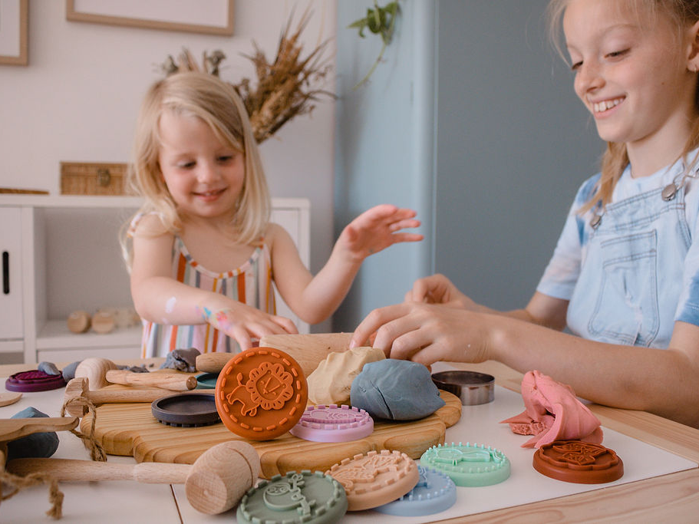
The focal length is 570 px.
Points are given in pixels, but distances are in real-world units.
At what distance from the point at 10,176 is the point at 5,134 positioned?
14 centimetres

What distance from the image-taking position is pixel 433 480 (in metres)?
0.41

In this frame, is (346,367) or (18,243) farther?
(18,243)

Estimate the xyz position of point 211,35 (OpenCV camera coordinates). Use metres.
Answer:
(-0.51, -0.84, 2.13)

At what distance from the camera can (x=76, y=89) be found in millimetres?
2023

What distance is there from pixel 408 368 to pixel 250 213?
34.5 inches

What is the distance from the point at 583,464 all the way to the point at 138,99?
6.69 feet

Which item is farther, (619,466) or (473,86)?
(473,86)

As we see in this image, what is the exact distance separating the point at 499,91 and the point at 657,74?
0.94 metres

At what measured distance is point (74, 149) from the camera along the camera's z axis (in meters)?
2.03

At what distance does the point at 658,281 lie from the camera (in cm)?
86

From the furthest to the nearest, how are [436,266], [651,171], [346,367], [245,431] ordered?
1. [436,266]
2. [651,171]
3. [346,367]
4. [245,431]

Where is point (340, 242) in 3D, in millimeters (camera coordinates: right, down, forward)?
(-18, -39, 1109)

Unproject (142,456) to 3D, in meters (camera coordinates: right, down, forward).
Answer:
(-0.16, 0.15, 0.44)

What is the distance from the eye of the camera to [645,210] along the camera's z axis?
0.90 m

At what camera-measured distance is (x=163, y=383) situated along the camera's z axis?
1.95 ft

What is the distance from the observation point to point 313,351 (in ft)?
2.07

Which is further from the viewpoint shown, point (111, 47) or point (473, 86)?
point (111, 47)

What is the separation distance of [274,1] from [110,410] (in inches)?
79.0

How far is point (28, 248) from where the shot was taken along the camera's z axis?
5.65ft

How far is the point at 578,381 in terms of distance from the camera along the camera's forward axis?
2.12 feet

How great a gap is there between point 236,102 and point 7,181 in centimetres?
114

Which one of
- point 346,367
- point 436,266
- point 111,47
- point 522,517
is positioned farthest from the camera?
point 111,47
